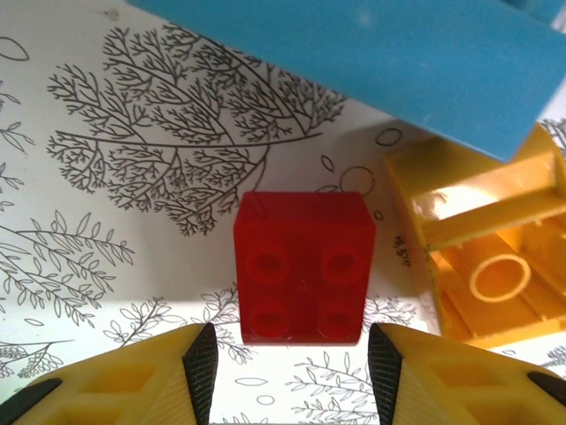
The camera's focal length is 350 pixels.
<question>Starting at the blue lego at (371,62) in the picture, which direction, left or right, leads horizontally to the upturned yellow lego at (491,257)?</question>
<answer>right</answer>
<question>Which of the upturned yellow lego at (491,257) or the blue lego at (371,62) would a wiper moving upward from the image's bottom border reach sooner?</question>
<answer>the upturned yellow lego</answer>
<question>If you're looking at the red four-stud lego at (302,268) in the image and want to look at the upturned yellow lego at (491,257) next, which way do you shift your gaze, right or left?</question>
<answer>right</answer>
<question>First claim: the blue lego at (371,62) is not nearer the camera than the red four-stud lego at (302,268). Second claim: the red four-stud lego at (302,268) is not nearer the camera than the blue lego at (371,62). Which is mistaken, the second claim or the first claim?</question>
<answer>the first claim</answer>
